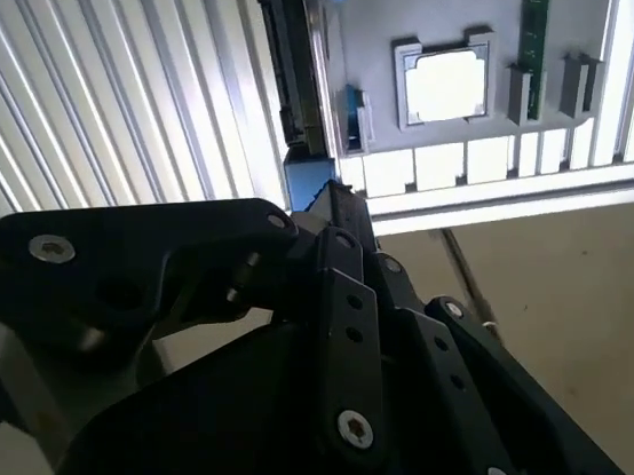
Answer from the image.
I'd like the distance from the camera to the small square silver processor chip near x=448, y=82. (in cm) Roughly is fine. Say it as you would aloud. twenty-nine centimetres
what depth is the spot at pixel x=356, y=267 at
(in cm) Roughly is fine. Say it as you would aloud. eleven centimetres
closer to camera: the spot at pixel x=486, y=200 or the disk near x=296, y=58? the disk near x=296, y=58
